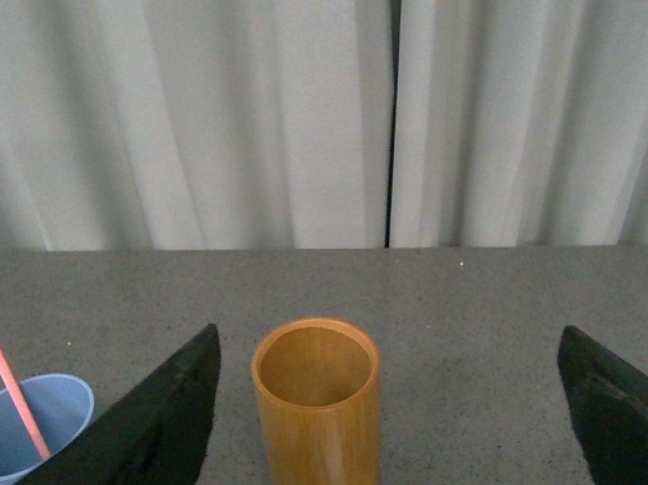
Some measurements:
Prompt: Any holder in view?
Response: yes

Prompt: Locate the blue cup with one point.
Response: column 18, row 428

Prompt: What's nearer the camera in this picture, point column 631, row 303 or point column 80, row 405?
Response: point column 80, row 405

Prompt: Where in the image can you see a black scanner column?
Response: not found

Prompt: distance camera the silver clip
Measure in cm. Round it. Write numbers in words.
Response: can't see any silver clip

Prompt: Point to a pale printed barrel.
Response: not found

Prompt: Give me the depth of point column 497, row 63. Measure in cm. Round it. Write numbers in words.
Response: fifty-five centimetres

